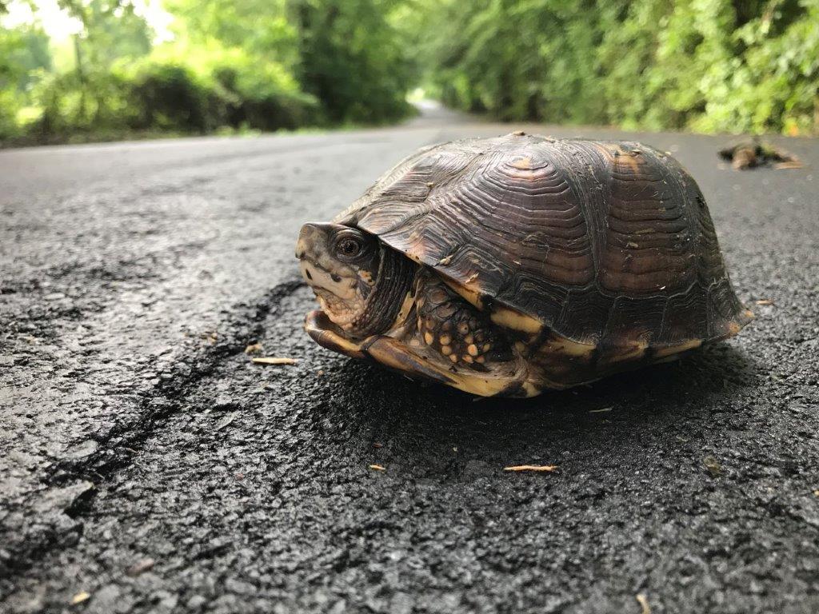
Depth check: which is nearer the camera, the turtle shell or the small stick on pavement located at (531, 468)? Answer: The small stick on pavement.
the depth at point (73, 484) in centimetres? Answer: Approximately 17.1 cm.
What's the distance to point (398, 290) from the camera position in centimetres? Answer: Approximately 22.6 cm.
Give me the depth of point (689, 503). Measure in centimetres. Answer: Approximately 17.1 cm.
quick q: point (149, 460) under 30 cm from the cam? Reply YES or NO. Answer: YES.
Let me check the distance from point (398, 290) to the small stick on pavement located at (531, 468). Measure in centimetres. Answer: Approximately 7.4 cm.
